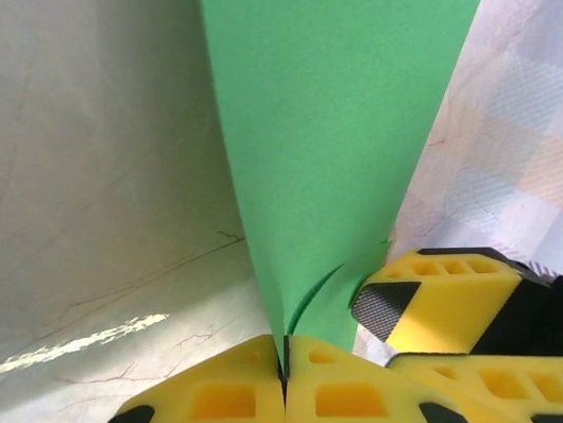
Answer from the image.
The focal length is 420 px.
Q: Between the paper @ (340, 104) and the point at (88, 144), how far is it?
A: 58 mm
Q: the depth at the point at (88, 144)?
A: 62 mm
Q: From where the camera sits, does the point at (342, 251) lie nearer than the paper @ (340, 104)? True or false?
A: False
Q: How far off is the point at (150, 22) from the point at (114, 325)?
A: 58 mm
